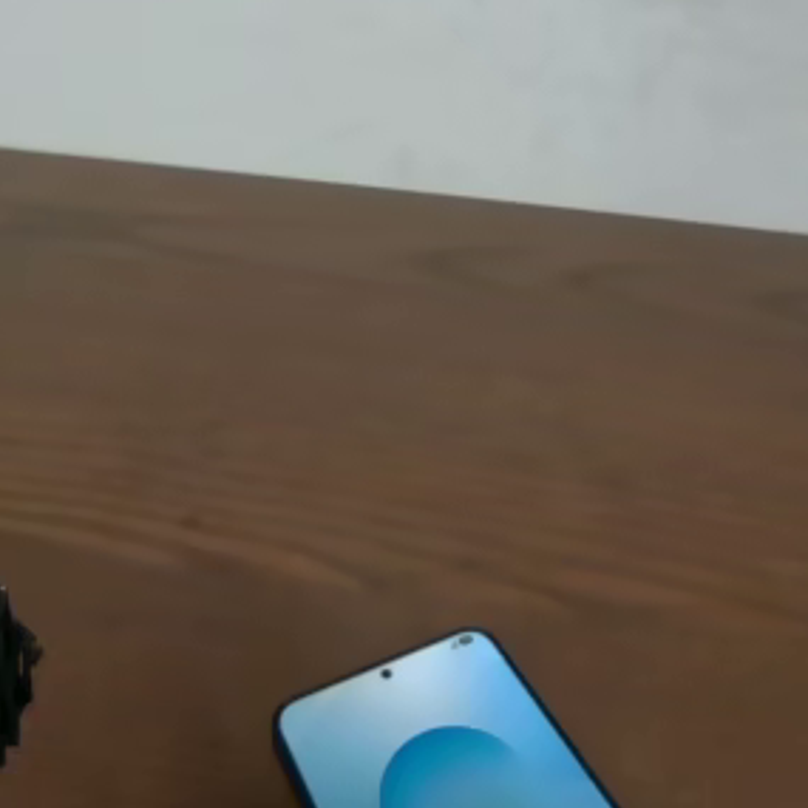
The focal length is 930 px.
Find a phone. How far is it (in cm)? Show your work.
Position in the image: (429, 755)
Edge pixels: (276, 735), (562, 735)
Apparent size = 562 - 276 = 286 px
Actual size: about 8.2 cm
Depth = focal length * actual size / apparent size = 930 * 8.2 / 286 = 26.7 cm
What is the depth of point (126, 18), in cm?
57.3
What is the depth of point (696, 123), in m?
0.584
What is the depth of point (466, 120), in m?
0.592
